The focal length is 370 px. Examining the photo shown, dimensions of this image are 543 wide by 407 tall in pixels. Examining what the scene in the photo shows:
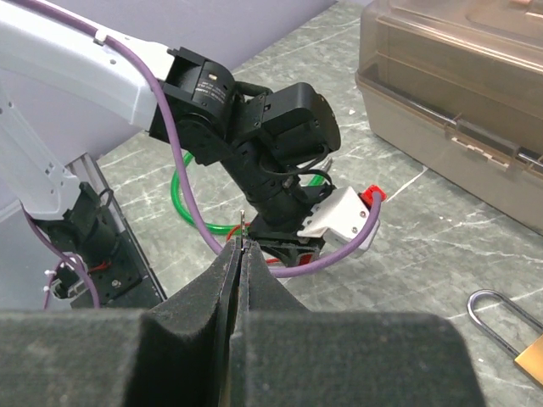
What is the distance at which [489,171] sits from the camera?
43.8 cm

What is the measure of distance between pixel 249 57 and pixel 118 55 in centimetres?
65.5

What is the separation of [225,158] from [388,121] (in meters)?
0.31

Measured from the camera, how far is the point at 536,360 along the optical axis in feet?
1.21

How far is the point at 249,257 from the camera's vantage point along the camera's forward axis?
0.12 meters

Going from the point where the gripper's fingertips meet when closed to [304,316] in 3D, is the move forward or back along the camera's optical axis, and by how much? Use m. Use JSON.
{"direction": "back", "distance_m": 0.116}

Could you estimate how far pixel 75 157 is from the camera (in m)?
0.79

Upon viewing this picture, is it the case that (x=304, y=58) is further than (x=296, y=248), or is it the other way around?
(x=304, y=58)

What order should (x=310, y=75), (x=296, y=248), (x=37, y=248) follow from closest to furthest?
(x=296, y=248) < (x=37, y=248) < (x=310, y=75)

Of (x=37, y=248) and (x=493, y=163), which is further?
(x=37, y=248)

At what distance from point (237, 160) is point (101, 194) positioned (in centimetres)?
42.7

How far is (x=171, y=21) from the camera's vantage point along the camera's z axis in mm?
741

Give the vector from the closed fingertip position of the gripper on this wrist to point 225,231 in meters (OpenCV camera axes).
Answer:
(-0.060, 0.025, 0.420)

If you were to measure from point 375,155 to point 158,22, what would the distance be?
0.51 m

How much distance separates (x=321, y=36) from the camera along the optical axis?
833mm

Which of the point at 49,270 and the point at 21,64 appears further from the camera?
the point at 49,270

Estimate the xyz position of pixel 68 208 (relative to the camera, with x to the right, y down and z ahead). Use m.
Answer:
(-0.271, 0.006, 0.477)

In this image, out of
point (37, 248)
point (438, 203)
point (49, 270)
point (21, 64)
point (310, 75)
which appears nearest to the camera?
point (21, 64)

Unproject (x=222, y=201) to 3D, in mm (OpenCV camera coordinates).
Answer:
(-82, -4, 614)

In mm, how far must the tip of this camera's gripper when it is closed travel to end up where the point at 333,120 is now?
221

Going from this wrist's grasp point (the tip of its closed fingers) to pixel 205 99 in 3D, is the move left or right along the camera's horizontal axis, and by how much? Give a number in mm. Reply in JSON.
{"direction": "left", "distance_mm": 43}

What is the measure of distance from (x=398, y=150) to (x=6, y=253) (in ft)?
2.38

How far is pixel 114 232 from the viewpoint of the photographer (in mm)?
593

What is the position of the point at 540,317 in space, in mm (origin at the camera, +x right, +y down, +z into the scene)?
(287, 122, 401)

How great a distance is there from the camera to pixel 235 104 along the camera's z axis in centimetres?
33.7

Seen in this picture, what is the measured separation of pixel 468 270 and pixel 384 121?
0.24 m

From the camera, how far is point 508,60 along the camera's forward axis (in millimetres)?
356
